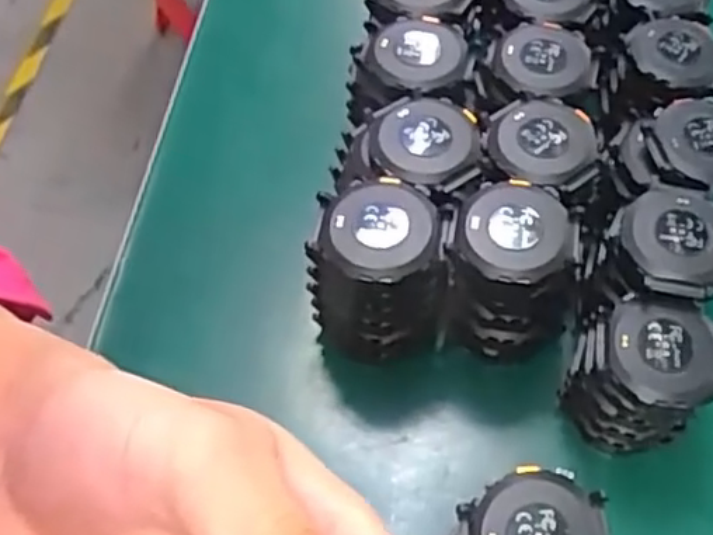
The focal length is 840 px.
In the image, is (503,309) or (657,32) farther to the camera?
(657,32)

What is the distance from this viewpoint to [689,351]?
1.023ft

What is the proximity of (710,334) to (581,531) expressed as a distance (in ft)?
0.303

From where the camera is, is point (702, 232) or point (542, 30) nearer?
point (702, 232)

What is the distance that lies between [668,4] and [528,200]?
14.9cm

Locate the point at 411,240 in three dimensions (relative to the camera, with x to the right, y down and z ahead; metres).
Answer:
(0.023, -0.011, 0.332)

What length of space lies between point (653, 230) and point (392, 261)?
0.106 meters

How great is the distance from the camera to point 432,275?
0.337 metres

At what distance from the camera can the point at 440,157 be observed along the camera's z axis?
35.4cm

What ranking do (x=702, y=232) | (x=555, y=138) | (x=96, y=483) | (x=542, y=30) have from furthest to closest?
1. (x=542, y=30)
2. (x=555, y=138)
3. (x=702, y=232)
4. (x=96, y=483)

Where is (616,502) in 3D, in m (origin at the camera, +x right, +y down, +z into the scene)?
(0.112, 0.101, 0.351)

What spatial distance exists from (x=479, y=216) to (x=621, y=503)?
0.138m

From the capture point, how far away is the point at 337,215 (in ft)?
1.115

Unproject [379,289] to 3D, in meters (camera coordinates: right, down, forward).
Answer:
(0.010, 0.009, 0.334)

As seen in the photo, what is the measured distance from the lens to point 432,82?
1.231ft

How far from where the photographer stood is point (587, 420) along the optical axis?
1.152 ft

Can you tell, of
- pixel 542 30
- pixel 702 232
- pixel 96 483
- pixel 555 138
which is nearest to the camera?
pixel 96 483

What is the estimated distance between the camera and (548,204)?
0.338 m

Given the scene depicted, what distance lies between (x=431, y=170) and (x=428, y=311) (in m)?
0.060

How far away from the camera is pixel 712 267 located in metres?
0.315

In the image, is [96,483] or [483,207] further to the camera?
[483,207]

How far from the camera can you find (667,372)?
0.307m

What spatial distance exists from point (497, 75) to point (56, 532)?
0.905 ft
